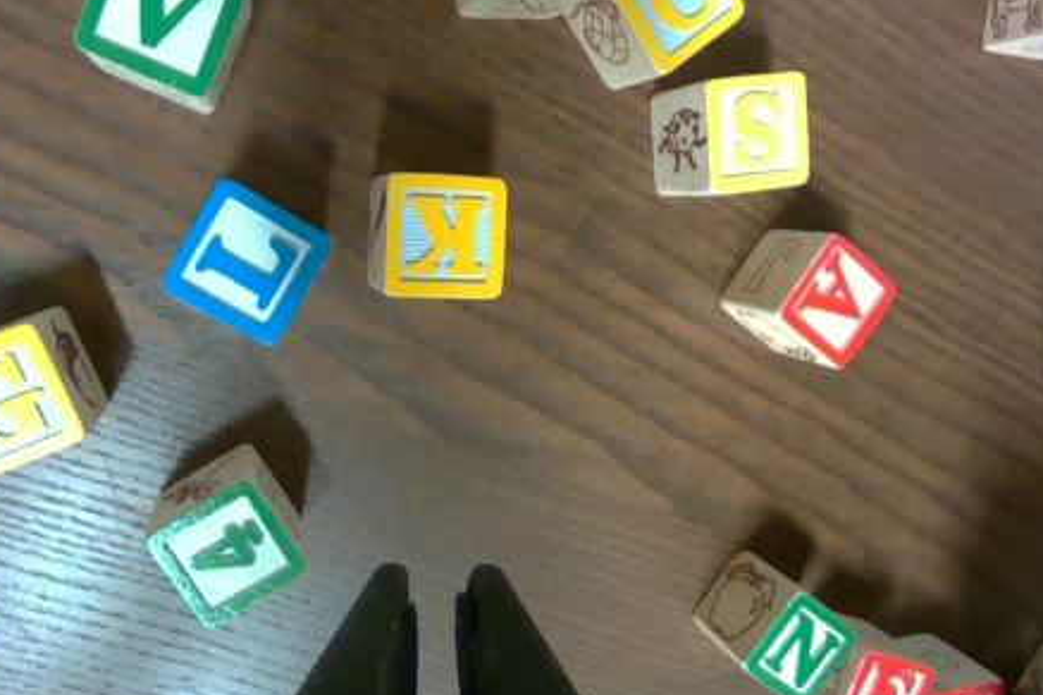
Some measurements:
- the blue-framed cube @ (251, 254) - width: 2.9 cm
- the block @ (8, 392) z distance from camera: 17.4 cm
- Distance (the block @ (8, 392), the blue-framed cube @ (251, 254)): 6.3 cm
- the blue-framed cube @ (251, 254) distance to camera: 18.1 cm
